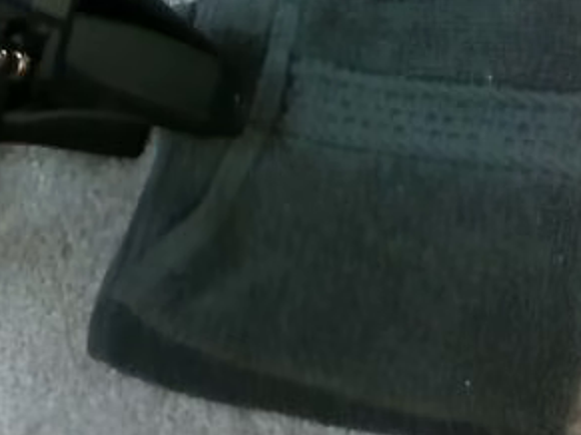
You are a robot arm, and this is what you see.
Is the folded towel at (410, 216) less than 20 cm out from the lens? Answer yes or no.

No.

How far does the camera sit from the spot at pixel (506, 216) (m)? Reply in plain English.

Relative to the camera, the spot at pixel (506, 216) sits at a depth of 0.372 m.

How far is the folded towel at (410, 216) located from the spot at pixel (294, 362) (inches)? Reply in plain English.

The estimated distance from the spot at pixel (294, 362) to the folded towel at (410, 216) is 2.3 in.

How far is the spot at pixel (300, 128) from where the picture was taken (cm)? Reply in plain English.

Along the camera's viewing axis, the spot at pixel (300, 128) is 39.8 cm out.

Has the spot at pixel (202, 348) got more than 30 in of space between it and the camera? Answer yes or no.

No.

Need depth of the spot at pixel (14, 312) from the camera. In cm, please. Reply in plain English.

The spot at pixel (14, 312) sits 42.4 cm from the camera.

